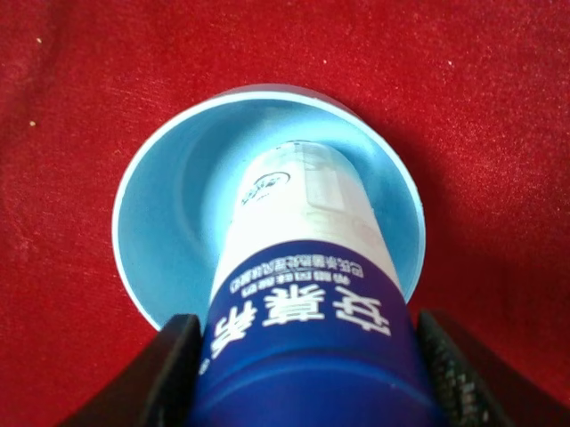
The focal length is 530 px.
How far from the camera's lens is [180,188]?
0.238 meters

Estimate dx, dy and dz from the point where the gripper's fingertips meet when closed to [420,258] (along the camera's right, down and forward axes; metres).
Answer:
(0.045, -0.016, 0.076)

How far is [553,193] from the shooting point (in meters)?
0.246

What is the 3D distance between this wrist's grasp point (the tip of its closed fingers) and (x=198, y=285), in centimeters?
12.9

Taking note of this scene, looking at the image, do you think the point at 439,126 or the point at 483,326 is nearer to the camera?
the point at 439,126

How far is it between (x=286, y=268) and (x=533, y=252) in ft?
0.639

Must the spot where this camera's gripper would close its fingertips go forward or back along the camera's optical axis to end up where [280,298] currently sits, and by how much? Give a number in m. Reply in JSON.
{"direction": "back", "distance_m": 0.025}

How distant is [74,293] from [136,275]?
0.083 m

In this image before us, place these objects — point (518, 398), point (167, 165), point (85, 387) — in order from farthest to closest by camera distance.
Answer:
point (85, 387) > point (167, 165) > point (518, 398)

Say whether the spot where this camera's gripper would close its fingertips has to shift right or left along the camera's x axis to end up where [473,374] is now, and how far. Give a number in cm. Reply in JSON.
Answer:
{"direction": "right", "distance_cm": 2.4}

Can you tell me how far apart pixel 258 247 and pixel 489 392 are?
5.3cm

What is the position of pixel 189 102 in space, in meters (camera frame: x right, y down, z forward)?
(-0.041, -0.050, 0.234)

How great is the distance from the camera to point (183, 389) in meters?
0.092

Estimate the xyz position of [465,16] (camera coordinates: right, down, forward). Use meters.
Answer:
(0.074, -0.081, 0.219)

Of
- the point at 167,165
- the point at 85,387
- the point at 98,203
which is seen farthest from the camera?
the point at 85,387

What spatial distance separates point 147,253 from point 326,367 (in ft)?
0.492

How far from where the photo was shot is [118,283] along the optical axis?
0.269 m

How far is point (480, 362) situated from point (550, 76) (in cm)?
18.3

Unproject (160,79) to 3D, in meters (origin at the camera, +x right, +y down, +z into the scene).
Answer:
(-0.052, -0.059, 0.231)

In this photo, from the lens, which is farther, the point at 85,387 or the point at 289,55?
the point at 85,387

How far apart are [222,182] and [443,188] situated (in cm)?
10.1

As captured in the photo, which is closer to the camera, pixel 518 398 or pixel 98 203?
pixel 518 398

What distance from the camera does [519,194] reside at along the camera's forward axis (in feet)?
0.809

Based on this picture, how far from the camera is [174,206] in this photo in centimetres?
23.7

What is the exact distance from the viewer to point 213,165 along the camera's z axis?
240mm

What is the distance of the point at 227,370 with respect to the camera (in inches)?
3.32

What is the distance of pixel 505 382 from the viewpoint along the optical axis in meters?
0.079
